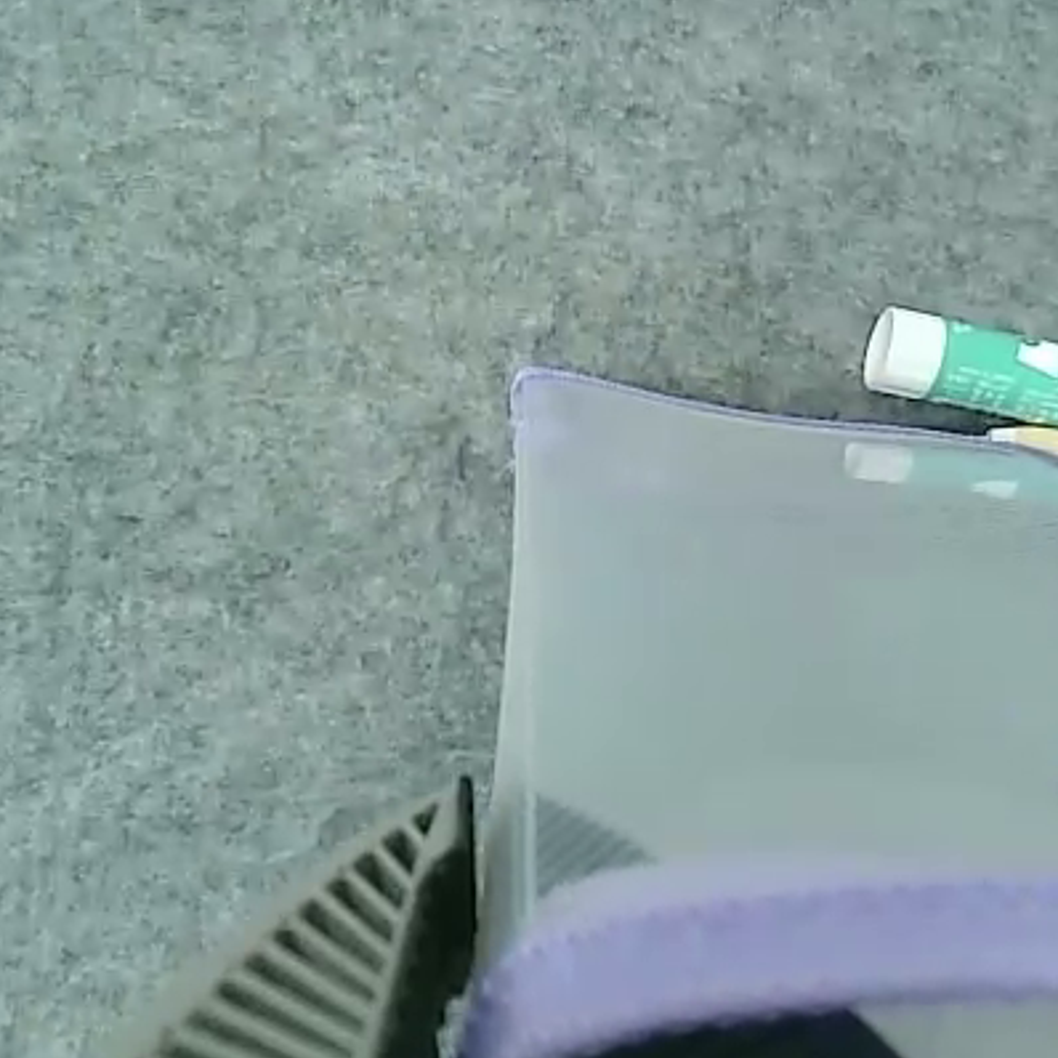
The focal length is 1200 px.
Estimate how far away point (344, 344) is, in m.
0.279
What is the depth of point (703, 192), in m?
0.298
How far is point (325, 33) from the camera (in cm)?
29.4
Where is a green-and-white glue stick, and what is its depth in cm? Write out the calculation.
Pixel: (926, 357)
Endpoints: (1034, 421), (1051, 343)
Span in the image = sqrt((1051 - 1034)^2 + (421 - 343)^2) = 80 px
Physical span: about 1.8 cm
Depth = focal length * physical span / span in the image = 1200 * 1.8 / 80 = 27.0 cm
